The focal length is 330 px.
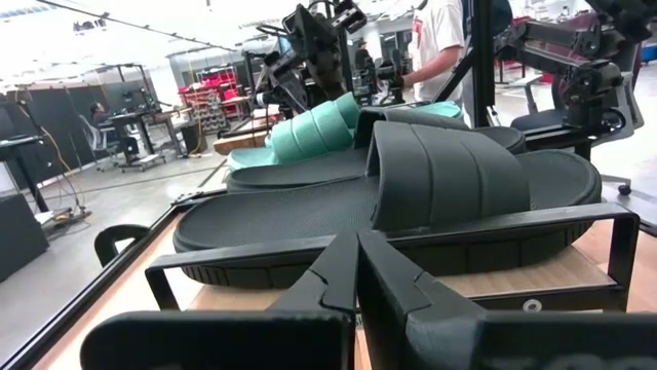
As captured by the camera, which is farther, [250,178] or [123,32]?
[123,32]

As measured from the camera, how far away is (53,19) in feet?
14.812

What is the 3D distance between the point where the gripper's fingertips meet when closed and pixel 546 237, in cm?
12.2

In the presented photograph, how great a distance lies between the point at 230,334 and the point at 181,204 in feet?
2.745

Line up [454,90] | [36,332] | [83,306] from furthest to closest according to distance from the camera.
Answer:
[454,90] → [83,306] → [36,332]

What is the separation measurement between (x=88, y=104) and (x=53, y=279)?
3314mm

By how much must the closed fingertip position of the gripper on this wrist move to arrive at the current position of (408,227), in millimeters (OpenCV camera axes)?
(31, 2, 69)

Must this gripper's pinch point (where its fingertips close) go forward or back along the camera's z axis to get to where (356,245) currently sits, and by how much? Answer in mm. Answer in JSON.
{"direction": "back", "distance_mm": 19}

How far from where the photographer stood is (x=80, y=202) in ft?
13.906

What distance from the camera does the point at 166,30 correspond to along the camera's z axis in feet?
16.203

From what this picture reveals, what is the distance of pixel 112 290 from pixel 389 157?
0.518 m

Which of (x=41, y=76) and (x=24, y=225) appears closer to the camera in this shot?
(x=24, y=225)

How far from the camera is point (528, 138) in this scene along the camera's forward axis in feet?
2.542

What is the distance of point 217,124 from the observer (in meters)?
5.688

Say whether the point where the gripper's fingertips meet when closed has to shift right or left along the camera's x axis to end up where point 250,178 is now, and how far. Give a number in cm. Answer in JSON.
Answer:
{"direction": "left", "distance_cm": 7.3}

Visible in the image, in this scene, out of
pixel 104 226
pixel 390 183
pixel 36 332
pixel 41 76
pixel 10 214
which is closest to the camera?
pixel 390 183

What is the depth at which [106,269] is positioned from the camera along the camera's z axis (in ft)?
1.780

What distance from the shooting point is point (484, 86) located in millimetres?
724

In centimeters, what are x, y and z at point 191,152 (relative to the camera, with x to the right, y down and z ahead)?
(-244.6, -61.6, 581.3)

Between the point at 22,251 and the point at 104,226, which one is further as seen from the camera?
the point at 104,226

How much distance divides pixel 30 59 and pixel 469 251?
20.789ft

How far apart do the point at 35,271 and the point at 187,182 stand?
1911 millimetres

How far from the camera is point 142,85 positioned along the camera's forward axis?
5.131 metres

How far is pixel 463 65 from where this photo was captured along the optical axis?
2.319 feet

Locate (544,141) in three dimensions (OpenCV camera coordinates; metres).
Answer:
(0.498, -0.108, 0.768)

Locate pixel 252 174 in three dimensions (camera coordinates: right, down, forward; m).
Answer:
(-0.065, -0.011, 0.273)

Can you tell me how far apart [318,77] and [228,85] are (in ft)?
17.616
